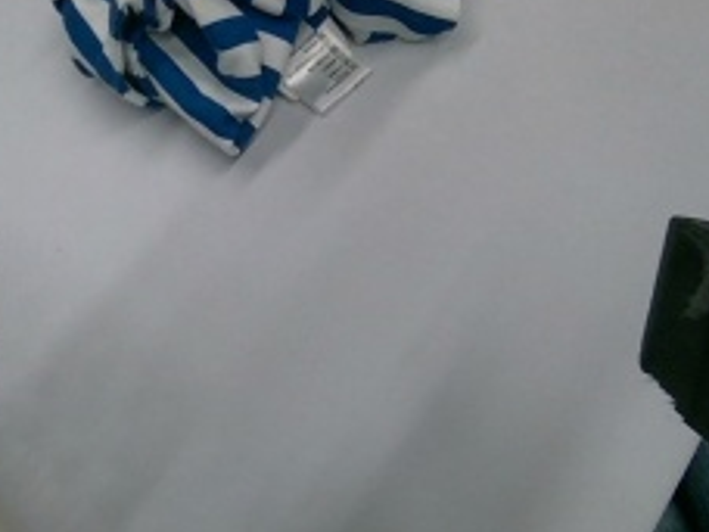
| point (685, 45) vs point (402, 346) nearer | point (402, 346) |
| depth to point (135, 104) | 213 mm |
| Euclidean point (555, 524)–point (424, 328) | 57 mm |
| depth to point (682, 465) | 182 mm |
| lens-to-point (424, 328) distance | 195 mm |
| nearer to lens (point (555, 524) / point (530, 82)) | point (555, 524) |
